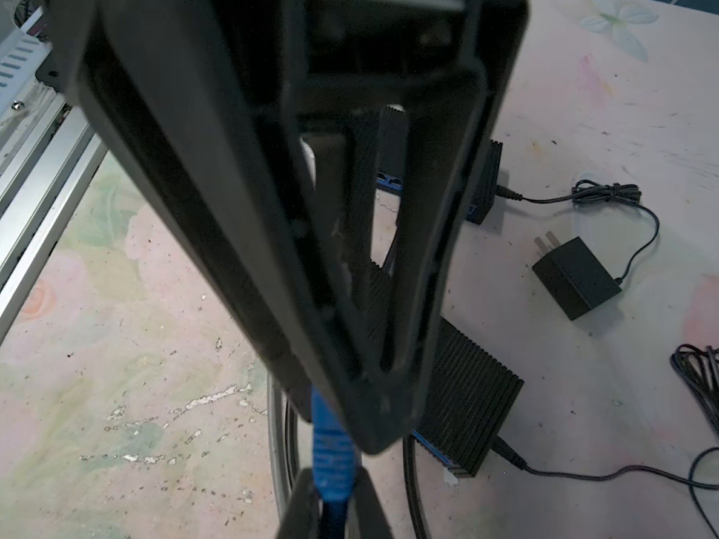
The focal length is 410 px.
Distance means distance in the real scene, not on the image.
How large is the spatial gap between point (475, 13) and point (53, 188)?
359 millimetres

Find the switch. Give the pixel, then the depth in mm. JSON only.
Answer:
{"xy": [470, 397], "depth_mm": 263}

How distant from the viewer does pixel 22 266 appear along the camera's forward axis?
0.276 meters

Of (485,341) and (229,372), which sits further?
(485,341)

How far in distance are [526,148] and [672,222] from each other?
14.1cm

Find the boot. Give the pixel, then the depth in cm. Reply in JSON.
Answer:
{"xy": [329, 450], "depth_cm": 8.5}

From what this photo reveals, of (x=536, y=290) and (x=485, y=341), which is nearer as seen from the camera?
(x=485, y=341)

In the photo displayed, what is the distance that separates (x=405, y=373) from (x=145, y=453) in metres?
0.230

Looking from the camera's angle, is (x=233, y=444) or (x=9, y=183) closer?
(x=233, y=444)

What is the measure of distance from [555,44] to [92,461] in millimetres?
575

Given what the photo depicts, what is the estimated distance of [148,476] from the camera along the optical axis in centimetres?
24.1

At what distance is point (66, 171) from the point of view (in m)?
0.316

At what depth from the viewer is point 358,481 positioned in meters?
0.088

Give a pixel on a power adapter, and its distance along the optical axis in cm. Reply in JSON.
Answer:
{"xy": [578, 278], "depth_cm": 32.0}

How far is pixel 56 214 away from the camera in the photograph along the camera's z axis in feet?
0.972

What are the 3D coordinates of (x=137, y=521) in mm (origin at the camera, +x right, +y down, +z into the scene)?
(-129, 136, 231)

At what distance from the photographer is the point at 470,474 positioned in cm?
24.7

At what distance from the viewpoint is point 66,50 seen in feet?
0.208

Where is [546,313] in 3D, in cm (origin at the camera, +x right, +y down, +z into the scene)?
(14.4, 3.1, 33.3)

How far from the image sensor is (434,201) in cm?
7.8
